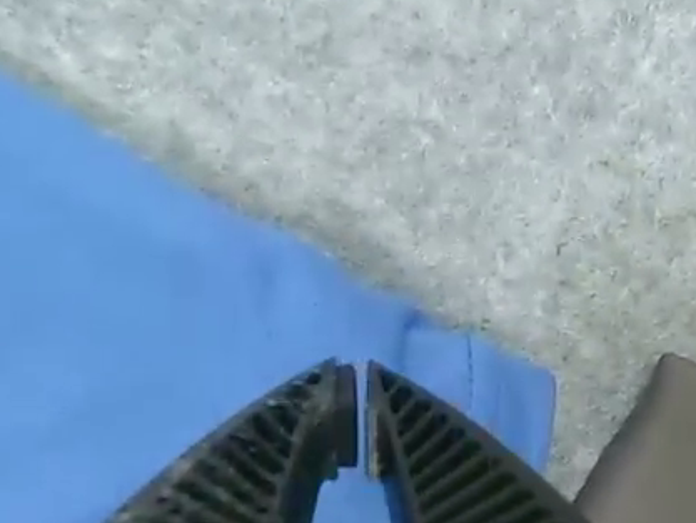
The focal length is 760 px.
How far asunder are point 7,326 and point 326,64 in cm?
10.1

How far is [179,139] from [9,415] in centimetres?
8.3

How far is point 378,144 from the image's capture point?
0.184 meters

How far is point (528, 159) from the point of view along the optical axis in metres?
0.186

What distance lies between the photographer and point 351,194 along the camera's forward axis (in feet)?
0.614

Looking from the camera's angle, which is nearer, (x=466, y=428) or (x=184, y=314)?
(x=466, y=428)

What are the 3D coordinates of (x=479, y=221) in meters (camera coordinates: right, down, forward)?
(0.033, -0.010, 0.189)

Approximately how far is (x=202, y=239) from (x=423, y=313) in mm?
58

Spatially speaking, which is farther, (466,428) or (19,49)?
(19,49)

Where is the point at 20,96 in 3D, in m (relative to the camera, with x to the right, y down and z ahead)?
(-0.074, -0.038, 0.180)

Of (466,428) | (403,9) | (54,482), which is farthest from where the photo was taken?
(54,482)

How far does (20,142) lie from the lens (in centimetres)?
18.3

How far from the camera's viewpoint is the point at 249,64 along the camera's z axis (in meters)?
0.180

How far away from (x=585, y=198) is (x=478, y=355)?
0.048m

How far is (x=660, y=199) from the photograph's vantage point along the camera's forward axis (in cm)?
18.9

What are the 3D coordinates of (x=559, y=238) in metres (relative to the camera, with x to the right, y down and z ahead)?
(0.054, -0.006, 0.191)

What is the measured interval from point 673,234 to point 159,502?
14.8 centimetres

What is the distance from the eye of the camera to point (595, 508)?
199mm

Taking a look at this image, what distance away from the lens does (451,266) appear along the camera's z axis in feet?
0.628

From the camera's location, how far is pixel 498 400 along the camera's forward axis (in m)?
0.183

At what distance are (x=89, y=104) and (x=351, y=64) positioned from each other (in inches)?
2.40

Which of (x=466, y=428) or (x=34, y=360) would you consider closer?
(x=466, y=428)

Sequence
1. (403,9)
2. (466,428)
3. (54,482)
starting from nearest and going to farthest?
(466,428) < (403,9) < (54,482)
